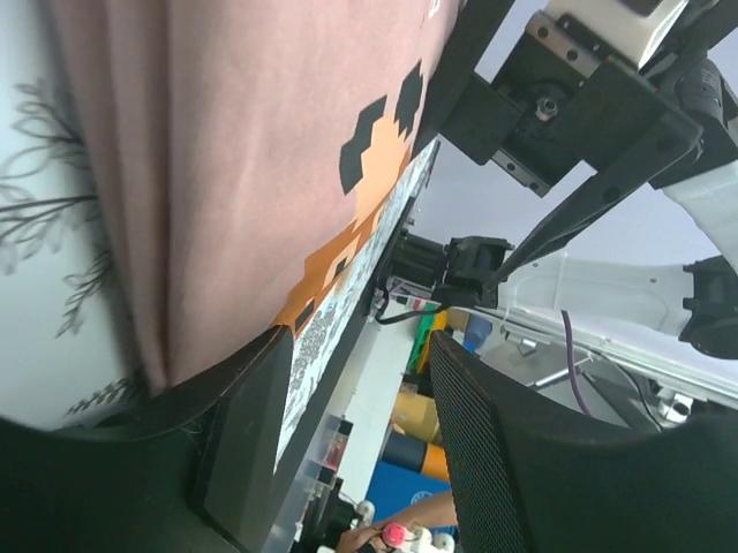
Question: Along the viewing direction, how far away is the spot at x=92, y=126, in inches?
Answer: 2.5

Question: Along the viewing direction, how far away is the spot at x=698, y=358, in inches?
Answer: 33.1

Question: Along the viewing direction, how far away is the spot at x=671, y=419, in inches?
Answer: 34.9

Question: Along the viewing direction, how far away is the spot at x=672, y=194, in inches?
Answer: 13.8

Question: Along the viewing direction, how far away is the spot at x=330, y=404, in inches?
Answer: 20.8

